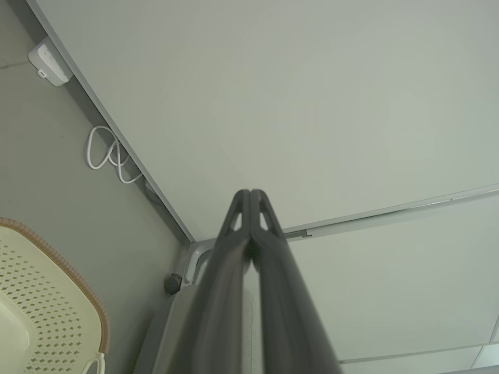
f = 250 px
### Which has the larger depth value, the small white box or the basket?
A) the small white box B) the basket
A

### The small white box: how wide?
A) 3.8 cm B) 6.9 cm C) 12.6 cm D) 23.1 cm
B

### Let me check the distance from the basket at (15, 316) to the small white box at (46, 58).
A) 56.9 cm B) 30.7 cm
A

